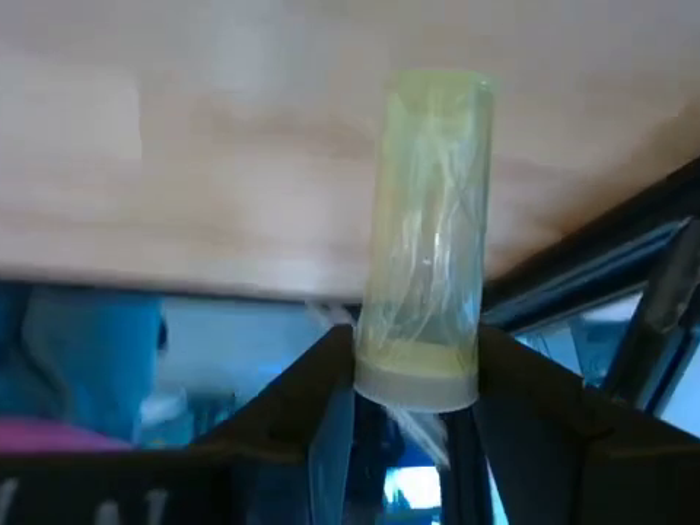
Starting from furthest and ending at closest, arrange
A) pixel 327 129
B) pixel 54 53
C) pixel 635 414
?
pixel 327 129
pixel 54 53
pixel 635 414

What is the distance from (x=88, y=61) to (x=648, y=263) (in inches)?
9.94

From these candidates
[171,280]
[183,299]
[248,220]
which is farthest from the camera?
[183,299]

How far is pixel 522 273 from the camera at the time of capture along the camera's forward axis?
0.925 feet

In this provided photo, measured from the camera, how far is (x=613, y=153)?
0.173 metres

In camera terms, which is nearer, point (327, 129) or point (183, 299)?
point (327, 129)

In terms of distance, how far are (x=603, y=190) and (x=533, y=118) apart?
67 millimetres

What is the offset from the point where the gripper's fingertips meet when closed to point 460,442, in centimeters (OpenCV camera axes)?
(6.2, 11.0, 22.3)

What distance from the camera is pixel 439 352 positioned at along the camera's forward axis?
0.299 feet

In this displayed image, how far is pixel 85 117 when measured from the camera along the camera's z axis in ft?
0.529

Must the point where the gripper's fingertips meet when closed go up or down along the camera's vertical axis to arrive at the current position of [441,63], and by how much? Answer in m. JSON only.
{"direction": "up", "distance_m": 0.075}

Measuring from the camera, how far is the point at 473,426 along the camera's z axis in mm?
329

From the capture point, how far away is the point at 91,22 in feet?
0.410

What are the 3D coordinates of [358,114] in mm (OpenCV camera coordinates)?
(3, -49, 156)

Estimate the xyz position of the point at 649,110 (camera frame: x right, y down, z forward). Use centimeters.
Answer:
(9.8, -5.0, 14.9)

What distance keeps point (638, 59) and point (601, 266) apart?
0.131 meters

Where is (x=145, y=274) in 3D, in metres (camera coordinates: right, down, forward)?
(-0.129, 0.008, 0.306)

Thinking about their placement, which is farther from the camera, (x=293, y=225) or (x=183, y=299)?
(x=183, y=299)

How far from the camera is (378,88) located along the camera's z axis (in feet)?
0.474

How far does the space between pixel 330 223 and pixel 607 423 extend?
18.2 centimetres

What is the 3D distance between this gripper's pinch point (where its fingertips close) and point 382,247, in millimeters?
25

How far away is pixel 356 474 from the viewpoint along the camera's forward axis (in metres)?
0.514

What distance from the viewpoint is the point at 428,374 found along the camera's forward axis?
90mm

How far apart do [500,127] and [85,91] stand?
13.4 cm

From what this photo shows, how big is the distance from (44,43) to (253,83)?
5.6 cm

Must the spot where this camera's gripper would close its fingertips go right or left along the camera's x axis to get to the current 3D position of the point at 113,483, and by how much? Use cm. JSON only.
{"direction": "left", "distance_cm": 3.4}
